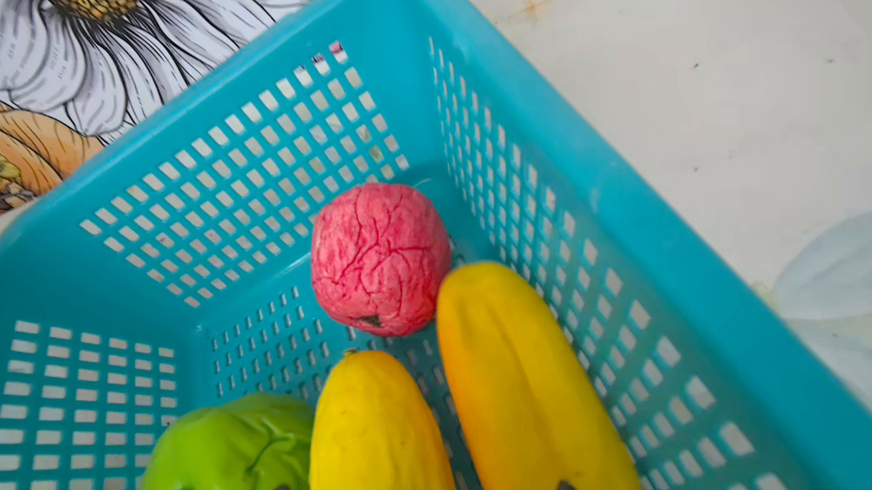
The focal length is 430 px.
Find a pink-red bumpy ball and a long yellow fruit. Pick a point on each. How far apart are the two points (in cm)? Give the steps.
Pink-red bumpy ball: pixel (380, 244), depth ≈ 18.6 cm
Long yellow fruit: pixel (542, 437), depth ≈ 13.9 cm
Difference in the image plane ≈ 8.3 cm
Depth difference = 18.6 - 13.9 = 4.7 cm
Total distance = sqrt(difference in the image plane^2 + depth difference^2) = sqrt(8.3^2 + 4.7^2) = 9.5 cm
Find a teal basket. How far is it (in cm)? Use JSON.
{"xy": [143, 310], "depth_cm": 26.3}
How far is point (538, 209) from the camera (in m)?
0.15
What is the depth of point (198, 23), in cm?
37.3
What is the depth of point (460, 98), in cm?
18.0
